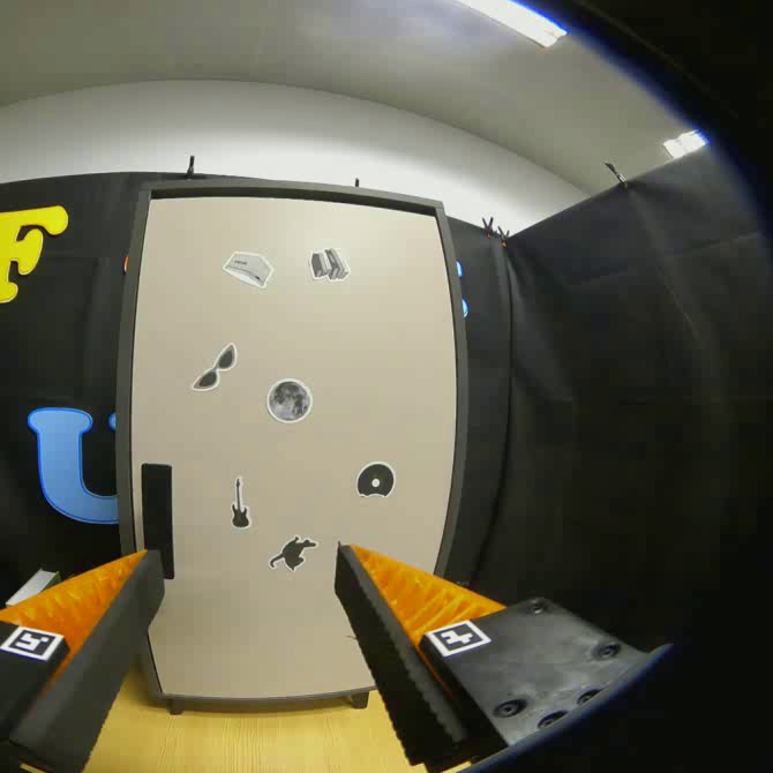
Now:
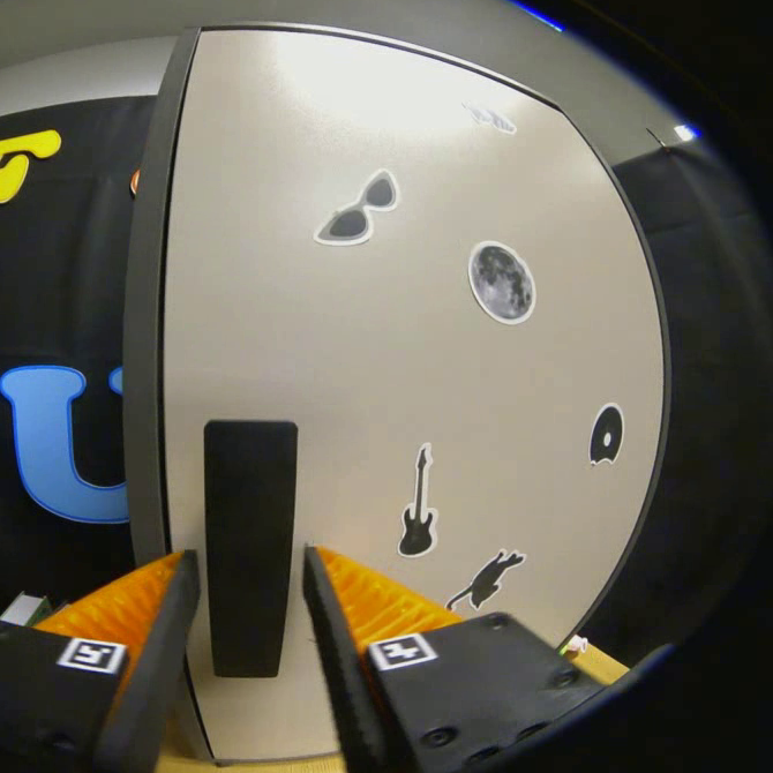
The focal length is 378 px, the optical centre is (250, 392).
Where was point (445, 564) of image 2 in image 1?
[259, 536]
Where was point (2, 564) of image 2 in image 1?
[20, 555]
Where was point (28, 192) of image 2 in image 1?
[44, 265]
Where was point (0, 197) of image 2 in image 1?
[22, 269]
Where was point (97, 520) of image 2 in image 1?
[98, 521]
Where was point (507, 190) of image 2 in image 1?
[304, 345]
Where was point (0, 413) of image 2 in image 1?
[28, 441]
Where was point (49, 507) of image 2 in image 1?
[63, 511]
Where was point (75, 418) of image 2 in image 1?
[84, 446]
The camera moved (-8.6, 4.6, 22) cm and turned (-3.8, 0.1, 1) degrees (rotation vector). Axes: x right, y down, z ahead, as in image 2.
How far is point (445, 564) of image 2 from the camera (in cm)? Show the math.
Match in image 1: (259, 536)
Lens distortion: too large to triangulate
Estimated depth: about 15.2 cm
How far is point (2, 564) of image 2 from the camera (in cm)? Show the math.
Match in image 1: (20, 555)
Lens distortion: too large to triangulate
Estimated depth: about 54.0 cm
